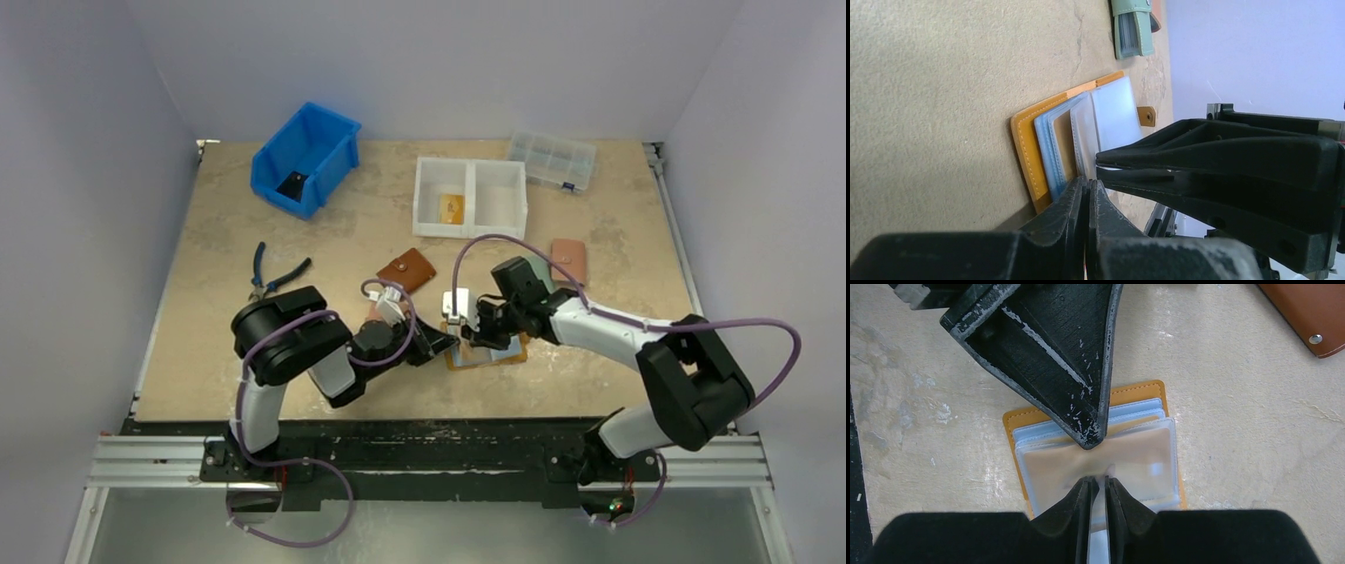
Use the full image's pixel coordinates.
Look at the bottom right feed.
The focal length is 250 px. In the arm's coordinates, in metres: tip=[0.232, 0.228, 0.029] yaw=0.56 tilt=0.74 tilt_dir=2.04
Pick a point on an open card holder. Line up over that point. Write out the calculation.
Open card holder: pixel (1010, 422)
Going straight down, the gripper lands at: (1096, 483)
Error right in the picture ≈ -0.053 m
Error up in the picture ≈ 0.039 m
Picture right, in the arm's axes = (cos(yaw), sin(yaw)) = (cos(0.56), sin(0.56)) = (0.847, 0.531)
Picture up, in the arm's axes = (-sin(yaw), cos(yaw)) = (-0.531, 0.847)
Move = error right × picture right + error up × picture up = -0.053 × (0.847, 0.531) + 0.039 × (-0.531, 0.847) = (-0.066, 0.005) m
New position = tip + move = (0.232, 0.228) + (-0.066, 0.005) = (0.166, 0.233) m
Distance to move = √((-0.066)² + 0.005²) = 0.066 m
Lined up before the move (within 0.02 m)? 0.066 ≥ 0.02, so no
